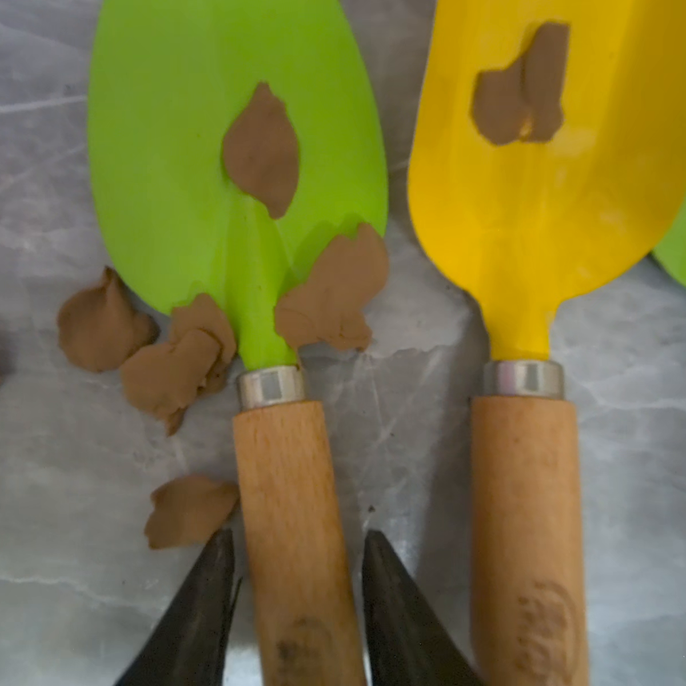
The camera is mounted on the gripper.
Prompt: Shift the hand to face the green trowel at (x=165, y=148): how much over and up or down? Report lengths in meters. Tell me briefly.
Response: About 0.032m left and 0.085m up.

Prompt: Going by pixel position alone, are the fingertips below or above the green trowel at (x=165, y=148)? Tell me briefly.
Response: The fingertips appear below the green trowel at (x=165, y=148) in the frame.

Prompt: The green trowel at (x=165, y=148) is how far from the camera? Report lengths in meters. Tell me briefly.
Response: Looks like 0.094m.

